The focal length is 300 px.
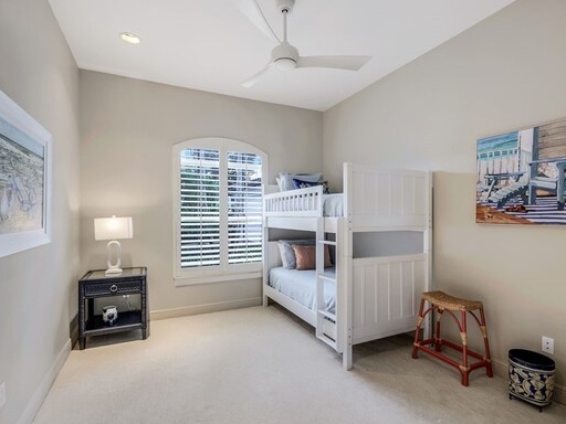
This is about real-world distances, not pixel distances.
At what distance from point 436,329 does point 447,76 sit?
237 cm

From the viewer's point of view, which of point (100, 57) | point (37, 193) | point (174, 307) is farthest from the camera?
point (174, 307)

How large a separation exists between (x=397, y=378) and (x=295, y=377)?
808 mm

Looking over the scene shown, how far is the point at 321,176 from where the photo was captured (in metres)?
4.36

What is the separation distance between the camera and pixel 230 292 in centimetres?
406

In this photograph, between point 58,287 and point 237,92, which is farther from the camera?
point 237,92

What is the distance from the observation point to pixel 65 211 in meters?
2.79

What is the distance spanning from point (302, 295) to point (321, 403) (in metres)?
1.20

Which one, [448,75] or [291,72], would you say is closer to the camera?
[448,75]

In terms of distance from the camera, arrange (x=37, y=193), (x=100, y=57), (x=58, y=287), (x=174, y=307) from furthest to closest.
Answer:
(x=174, y=307), (x=100, y=57), (x=58, y=287), (x=37, y=193)

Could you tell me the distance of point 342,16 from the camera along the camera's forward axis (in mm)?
2458

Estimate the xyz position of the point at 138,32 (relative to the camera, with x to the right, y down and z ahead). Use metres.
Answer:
(-1.26, -1.57, 2.72)

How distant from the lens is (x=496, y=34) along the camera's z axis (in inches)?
94.3

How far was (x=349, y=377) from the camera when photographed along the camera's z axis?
2353mm

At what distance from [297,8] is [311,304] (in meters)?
2.58

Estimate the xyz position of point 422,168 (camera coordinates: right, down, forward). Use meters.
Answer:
(1.43, -0.44, 3.05)

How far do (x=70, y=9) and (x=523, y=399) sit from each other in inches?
172

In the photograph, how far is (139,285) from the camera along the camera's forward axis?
10.3 ft

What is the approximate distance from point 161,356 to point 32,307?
3.90 ft

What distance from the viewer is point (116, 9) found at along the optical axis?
2.43 m

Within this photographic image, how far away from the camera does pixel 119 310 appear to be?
3495mm

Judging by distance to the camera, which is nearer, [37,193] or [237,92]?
[37,193]

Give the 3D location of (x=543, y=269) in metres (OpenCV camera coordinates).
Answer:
(1.87, 0.42, 2.10)
